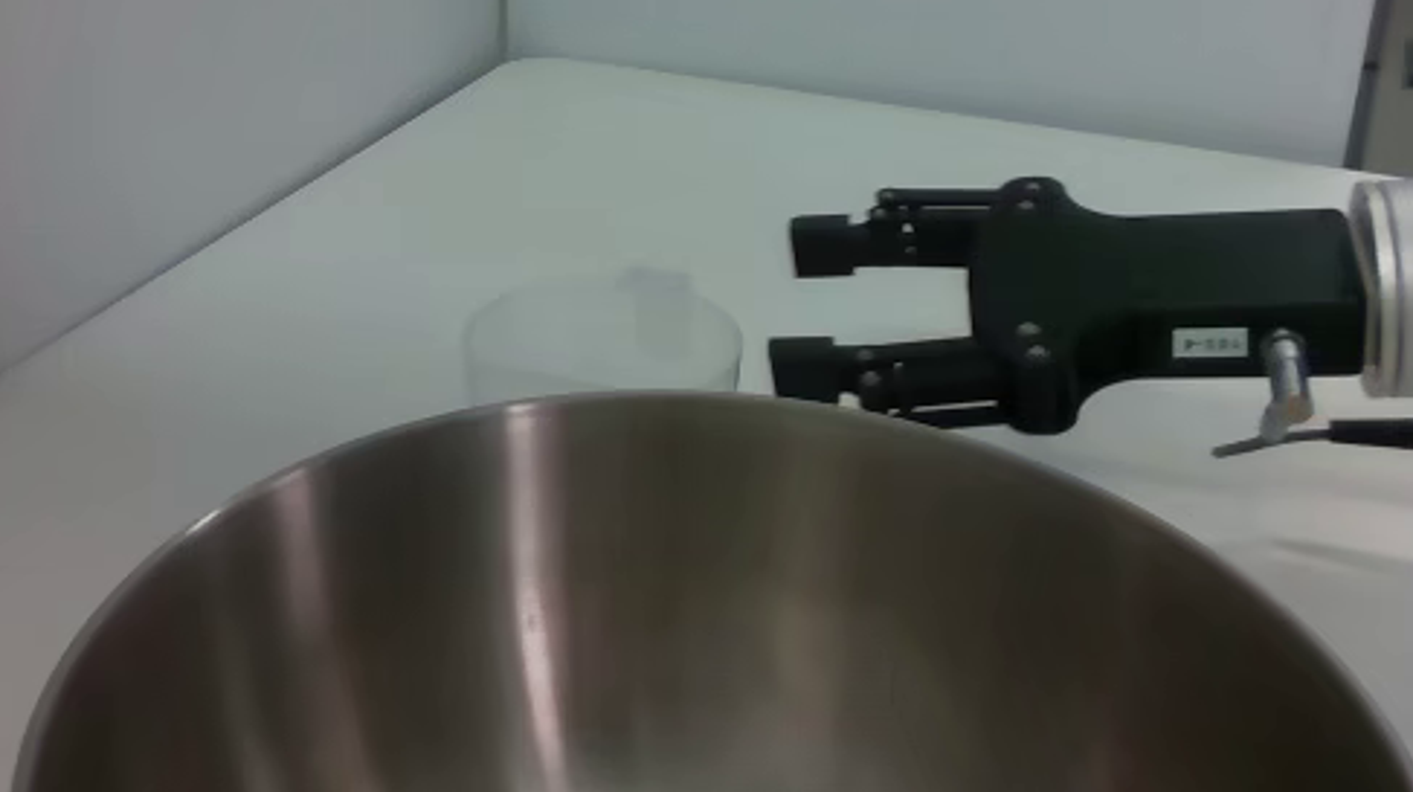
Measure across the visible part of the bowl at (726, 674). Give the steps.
True size ~ 21.8 cm
Opposite edges: (71, 648), (1324, 648)
Apparent size = 1324 - 71 = 1253 px
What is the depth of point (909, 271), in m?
0.651
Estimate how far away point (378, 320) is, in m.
0.618
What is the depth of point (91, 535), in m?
0.496
